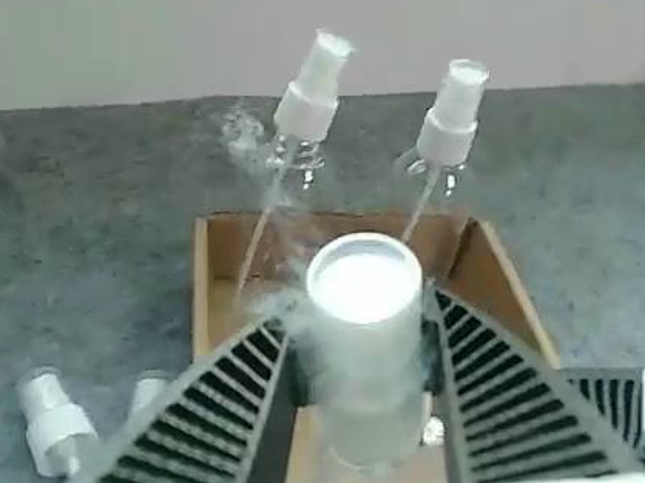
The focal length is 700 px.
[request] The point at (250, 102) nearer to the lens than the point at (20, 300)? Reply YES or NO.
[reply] NO
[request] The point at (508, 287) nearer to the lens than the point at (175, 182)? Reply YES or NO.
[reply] YES
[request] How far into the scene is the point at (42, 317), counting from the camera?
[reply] approximately 0.32 m
